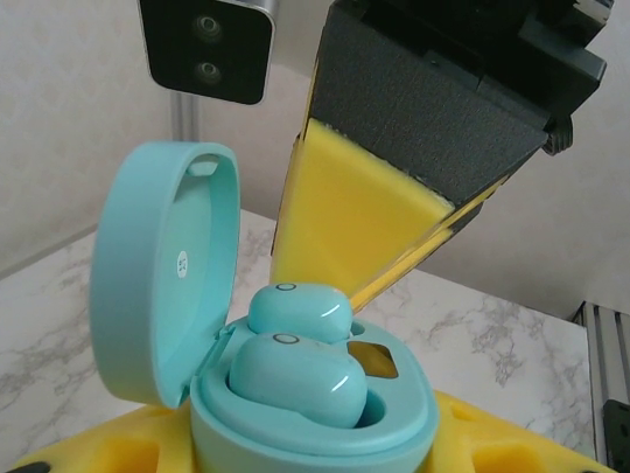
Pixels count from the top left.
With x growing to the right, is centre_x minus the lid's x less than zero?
no
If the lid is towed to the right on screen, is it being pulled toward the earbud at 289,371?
yes
